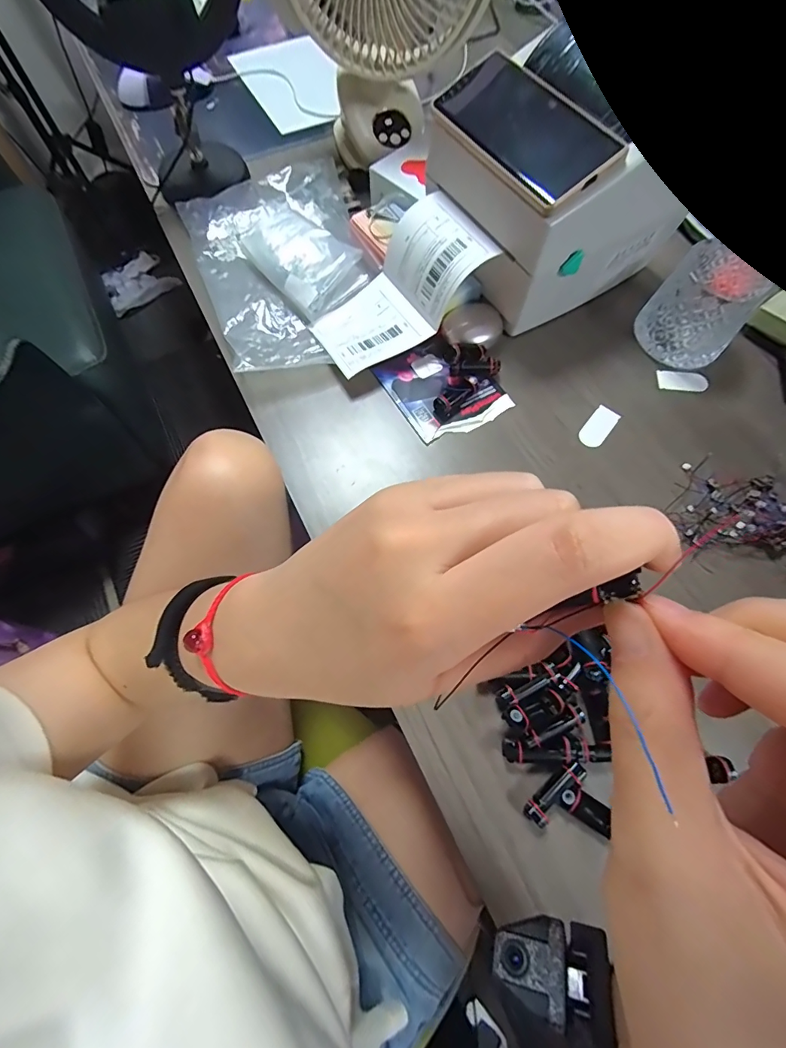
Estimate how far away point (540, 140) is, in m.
0.347
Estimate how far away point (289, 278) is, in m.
0.454
